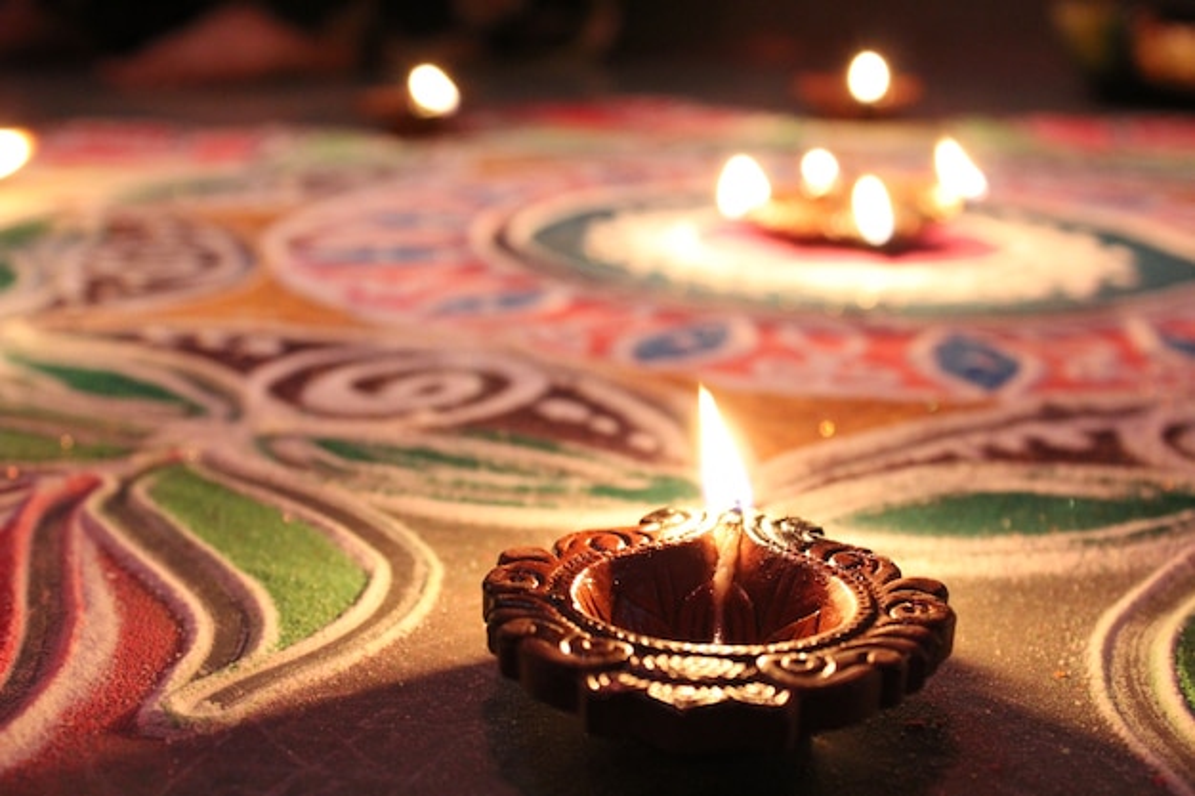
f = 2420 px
the lit diya located at [712, 623] depth (from camera) (centimetres):
45.4
distance from the lit diya located at [712, 623] to the wick located at [726, 565] (centimetres):
1.1
the surface at [1062, 634] camera depth (centimetres):
49.7
camera-nearest of the surface at [151, 651] and the surface at [796, 678]:
surface at [796, 678]
the wick camera depth (centimetres):
45.4
the surface at [737, 663] camera depth (centimetres):
41.8
